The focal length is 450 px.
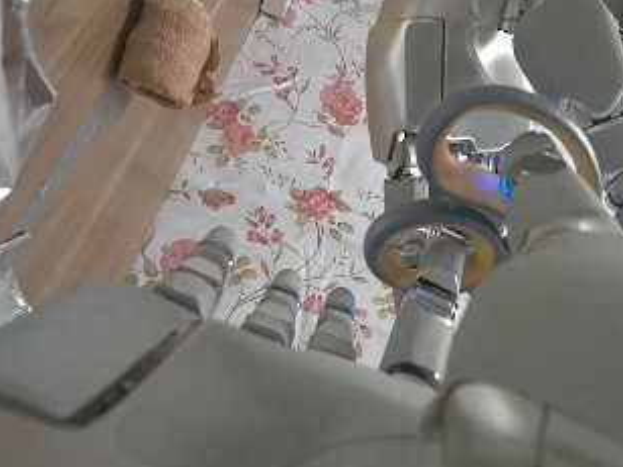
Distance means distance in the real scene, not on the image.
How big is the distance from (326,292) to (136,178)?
0.292 meters

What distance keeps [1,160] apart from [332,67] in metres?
0.664

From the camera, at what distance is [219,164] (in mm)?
720

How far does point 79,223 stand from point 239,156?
1.091 feet

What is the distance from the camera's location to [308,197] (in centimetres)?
72.9

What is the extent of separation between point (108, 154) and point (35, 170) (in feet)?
0.361

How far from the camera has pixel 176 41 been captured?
385mm

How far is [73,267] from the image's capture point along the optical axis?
0.447 meters

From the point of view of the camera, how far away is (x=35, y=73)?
29.7 cm

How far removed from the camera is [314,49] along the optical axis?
0.862 m

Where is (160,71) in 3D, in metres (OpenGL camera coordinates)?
(-0.116, 0.119, -0.384)

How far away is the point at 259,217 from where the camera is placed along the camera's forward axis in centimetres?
69.7

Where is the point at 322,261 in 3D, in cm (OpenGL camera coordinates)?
(2.2, -4.1, -69.3)

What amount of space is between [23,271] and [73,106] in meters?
0.118

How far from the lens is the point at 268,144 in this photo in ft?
2.469

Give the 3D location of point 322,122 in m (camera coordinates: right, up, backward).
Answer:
(0.025, 0.178, -0.794)

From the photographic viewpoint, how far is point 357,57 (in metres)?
0.875

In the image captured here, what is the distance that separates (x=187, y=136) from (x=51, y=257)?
1.028ft
